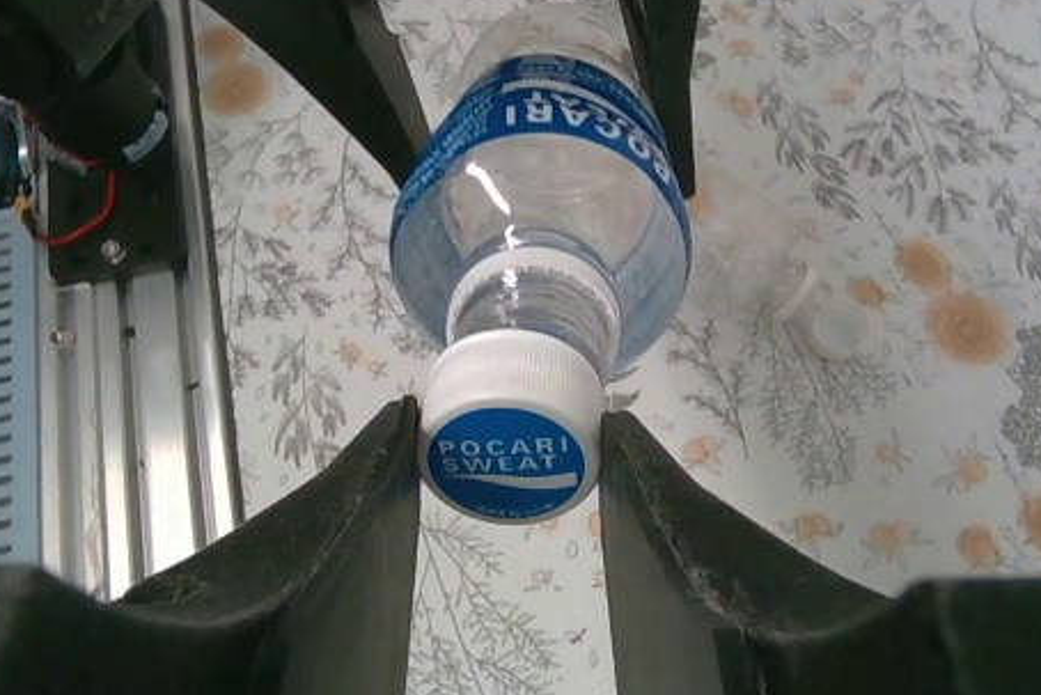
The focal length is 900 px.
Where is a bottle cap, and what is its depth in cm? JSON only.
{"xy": [514, 397], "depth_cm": 13.2}
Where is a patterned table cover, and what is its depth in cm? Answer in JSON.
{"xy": [973, 58], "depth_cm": 56.1}
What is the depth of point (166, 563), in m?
0.414
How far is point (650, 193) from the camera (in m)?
0.173
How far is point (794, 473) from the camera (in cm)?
43.6
